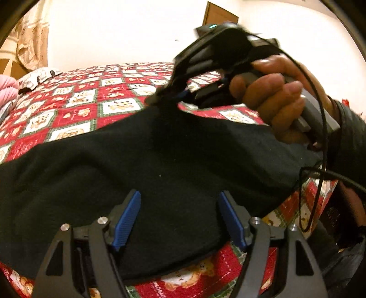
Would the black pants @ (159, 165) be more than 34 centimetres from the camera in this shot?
No
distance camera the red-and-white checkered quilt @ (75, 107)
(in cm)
23.8 centimetres
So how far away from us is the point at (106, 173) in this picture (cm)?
11.5 centimetres
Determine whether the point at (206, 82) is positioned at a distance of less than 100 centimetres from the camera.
Yes
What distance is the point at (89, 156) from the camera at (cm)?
11.3 centimetres
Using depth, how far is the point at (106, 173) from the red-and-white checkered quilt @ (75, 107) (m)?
0.240 metres
